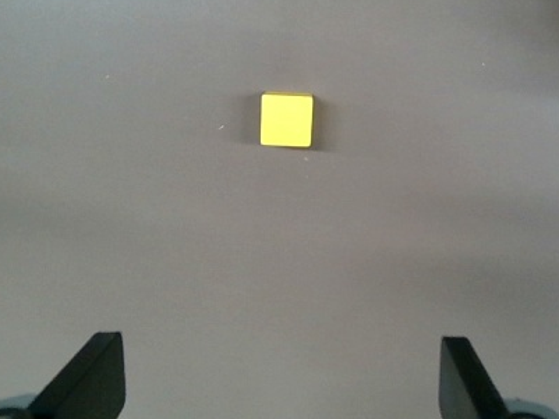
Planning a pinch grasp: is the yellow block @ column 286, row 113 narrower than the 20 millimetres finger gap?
no
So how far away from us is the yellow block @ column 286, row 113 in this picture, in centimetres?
52.5
